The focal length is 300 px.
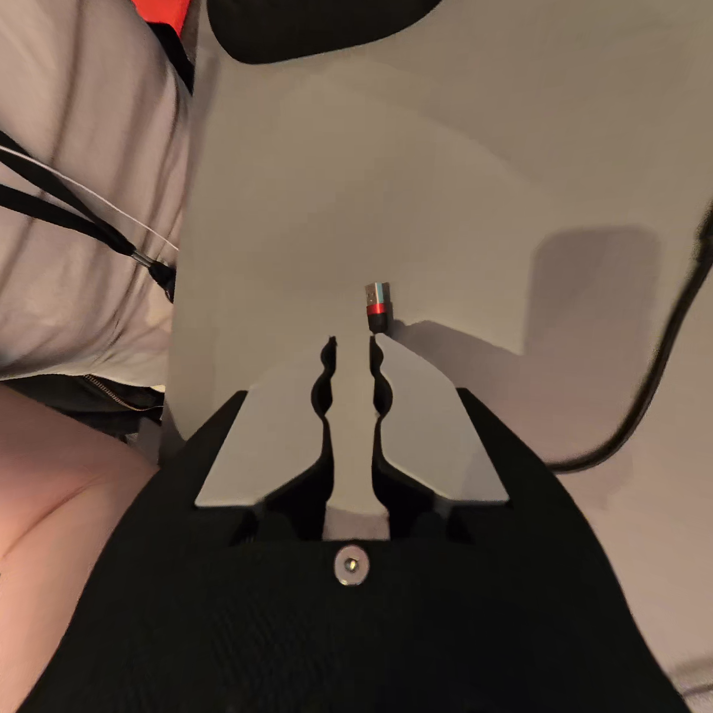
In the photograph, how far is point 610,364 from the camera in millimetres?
140

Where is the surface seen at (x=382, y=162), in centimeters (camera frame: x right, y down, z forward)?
(1.6, -11.7, 18.1)

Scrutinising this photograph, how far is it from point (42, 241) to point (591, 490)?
0.37 meters

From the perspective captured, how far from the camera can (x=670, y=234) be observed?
5.09 inches

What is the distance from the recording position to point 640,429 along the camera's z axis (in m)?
0.14

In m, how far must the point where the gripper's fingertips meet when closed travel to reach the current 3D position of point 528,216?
0.11

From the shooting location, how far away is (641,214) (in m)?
0.13

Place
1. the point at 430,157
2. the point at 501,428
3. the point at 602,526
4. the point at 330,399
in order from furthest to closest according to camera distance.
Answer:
the point at 430,157, the point at 602,526, the point at 330,399, the point at 501,428

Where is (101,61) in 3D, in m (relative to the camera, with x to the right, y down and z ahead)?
(-0.183, -0.213, 0.215)

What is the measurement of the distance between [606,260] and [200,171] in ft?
0.94

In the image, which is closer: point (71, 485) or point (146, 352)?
point (71, 485)

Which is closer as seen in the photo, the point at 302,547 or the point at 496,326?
the point at 302,547

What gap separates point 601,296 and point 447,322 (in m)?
0.07

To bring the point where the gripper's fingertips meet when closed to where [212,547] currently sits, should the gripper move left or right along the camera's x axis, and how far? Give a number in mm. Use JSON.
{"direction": "left", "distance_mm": 26}

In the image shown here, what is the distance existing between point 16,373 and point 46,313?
0.243 ft

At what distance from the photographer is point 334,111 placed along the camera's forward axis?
0.19 meters

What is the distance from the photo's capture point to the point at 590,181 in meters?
0.14

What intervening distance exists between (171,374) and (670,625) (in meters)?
0.36

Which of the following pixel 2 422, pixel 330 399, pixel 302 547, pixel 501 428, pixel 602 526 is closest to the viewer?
pixel 302 547

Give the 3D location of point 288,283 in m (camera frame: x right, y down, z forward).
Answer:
(-0.049, -0.053, 0.214)

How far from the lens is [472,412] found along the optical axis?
8.7 centimetres

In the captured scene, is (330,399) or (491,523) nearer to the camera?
(491,523)

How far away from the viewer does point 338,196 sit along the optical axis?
0.637ft

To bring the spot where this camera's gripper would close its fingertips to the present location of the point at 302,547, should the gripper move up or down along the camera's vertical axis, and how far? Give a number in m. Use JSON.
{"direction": "down", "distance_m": 0.040}

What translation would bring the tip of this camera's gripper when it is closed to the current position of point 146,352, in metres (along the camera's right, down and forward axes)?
(-0.220, 0.002, 0.170)

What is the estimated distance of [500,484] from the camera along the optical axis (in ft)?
0.22

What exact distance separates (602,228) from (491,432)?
0.413ft
